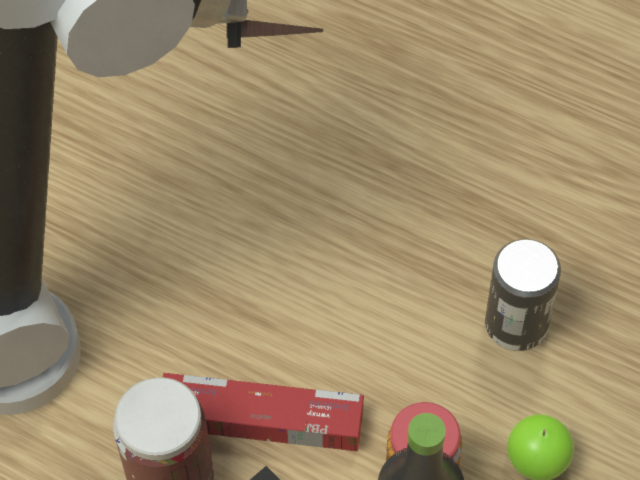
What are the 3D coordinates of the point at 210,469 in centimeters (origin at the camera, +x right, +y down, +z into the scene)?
(-10.6, 22.1, 162.3)

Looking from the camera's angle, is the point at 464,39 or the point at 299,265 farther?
the point at 464,39

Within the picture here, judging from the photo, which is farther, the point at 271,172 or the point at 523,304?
the point at 271,172

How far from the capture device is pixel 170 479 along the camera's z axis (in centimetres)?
156.0

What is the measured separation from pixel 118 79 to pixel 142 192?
6.21 inches

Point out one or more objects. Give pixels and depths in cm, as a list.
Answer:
- jar (162, 432): 152.8 cm
- can (522, 294): 162.9 cm

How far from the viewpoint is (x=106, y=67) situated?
4.254ft

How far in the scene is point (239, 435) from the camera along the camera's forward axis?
66.06 inches

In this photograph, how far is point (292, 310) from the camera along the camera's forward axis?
1.759m

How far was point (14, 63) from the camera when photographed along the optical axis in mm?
1306

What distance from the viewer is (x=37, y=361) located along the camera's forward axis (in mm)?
1649

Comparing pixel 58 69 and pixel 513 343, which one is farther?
pixel 58 69

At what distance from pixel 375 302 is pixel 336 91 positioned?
0.907ft

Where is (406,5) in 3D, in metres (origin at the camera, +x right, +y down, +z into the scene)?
(0.101, -0.275, 1.968)

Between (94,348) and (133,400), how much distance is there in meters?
0.206

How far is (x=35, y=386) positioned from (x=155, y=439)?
0.680ft

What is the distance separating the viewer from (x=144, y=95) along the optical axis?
6.250 ft

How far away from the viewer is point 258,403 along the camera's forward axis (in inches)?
65.56
